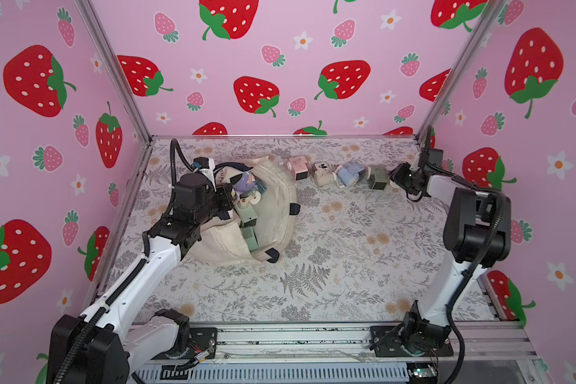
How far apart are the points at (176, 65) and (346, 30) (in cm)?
58.9
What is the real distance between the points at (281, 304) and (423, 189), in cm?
50.6
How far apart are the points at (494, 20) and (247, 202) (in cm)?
94.0
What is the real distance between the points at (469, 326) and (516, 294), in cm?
15.8
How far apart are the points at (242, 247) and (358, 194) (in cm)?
51.1
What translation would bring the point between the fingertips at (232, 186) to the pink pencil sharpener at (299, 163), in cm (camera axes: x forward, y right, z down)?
25.5, 21.6, -6.5
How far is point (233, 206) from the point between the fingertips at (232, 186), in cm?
10.7
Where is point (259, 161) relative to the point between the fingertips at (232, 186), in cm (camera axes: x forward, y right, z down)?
5.5, 7.5, -7.2
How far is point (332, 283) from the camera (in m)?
0.857
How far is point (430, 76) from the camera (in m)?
1.061
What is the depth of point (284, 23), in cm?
91.3
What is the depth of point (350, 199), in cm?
104.0
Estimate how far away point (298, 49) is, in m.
0.977
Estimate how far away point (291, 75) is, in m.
1.055
